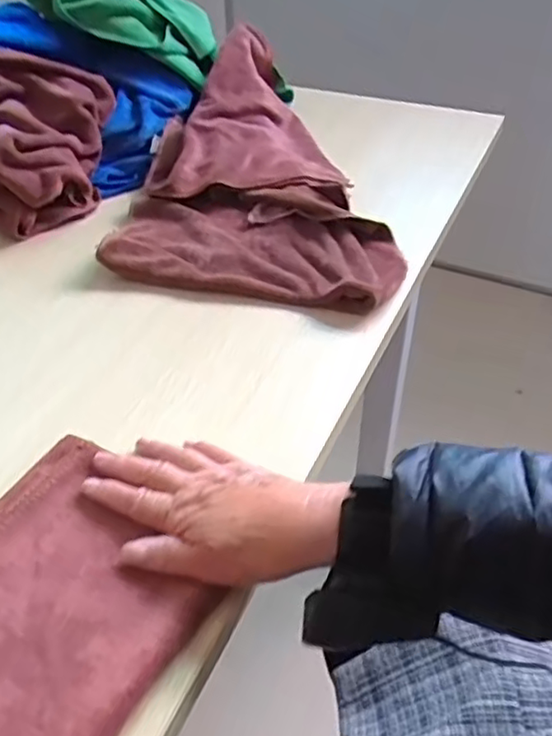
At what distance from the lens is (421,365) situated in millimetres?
1818

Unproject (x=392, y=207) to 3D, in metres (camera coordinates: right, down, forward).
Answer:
(0.252, -0.346, 1.397)

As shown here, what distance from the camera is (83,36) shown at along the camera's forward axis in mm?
862

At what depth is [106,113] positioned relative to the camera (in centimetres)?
80.5

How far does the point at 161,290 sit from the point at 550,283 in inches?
74.75

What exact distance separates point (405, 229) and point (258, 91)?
0.644m

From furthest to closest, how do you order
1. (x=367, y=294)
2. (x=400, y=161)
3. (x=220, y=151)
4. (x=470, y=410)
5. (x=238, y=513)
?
1. (x=470, y=410)
2. (x=400, y=161)
3. (x=220, y=151)
4. (x=367, y=294)
5. (x=238, y=513)

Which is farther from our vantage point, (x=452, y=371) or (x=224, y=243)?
(x=452, y=371)

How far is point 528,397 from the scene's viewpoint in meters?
1.808

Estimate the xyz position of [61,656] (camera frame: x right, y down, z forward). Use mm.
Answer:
(-114, 154, 338)

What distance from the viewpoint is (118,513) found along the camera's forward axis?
1.337ft

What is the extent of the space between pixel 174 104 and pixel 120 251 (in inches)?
12.69

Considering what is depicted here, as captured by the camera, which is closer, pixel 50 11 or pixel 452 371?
pixel 50 11

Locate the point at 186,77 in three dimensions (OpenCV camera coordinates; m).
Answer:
(-0.122, -0.398, 0.893)

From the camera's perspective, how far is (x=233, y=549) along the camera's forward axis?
1.152 ft

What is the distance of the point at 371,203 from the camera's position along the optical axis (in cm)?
139.5

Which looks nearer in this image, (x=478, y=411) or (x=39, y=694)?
(x=39, y=694)

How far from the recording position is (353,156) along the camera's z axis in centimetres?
127.2

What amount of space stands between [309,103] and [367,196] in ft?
0.881

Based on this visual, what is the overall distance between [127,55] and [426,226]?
77.3 cm

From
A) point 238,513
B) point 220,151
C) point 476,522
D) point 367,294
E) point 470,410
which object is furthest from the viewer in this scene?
point 470,410

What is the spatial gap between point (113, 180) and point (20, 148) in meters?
0.134

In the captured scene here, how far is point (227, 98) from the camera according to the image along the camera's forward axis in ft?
2.795
